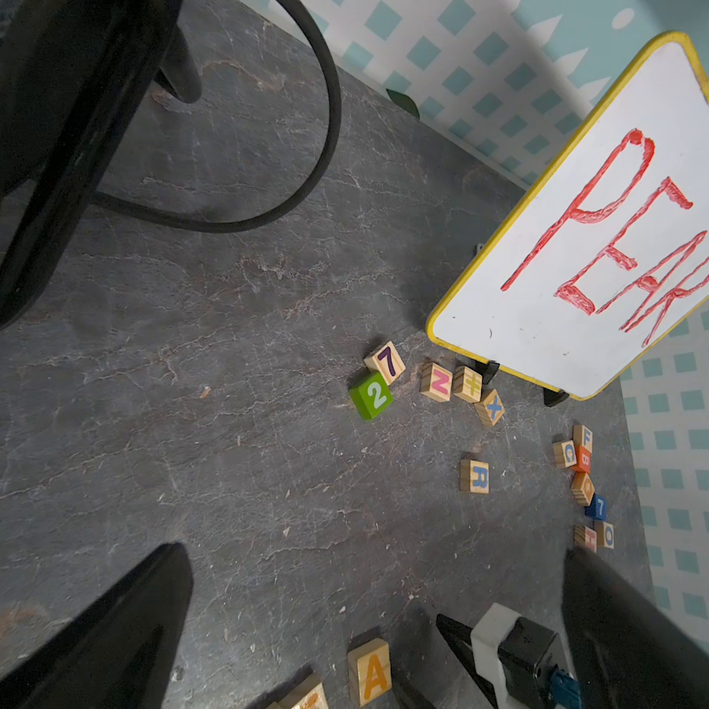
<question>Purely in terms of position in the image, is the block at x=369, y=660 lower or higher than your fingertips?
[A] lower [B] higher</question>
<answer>A</answer>
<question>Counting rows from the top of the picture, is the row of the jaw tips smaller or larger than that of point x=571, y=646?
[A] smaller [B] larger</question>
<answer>A</answer>
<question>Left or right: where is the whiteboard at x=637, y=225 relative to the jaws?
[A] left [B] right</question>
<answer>B</answer>
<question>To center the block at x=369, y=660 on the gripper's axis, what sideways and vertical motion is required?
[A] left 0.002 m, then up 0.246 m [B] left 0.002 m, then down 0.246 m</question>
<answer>B</answer>
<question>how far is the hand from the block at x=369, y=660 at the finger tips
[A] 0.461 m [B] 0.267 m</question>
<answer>B</answer>
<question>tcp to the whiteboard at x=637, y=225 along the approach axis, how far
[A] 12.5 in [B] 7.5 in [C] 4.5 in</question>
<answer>A</answer>
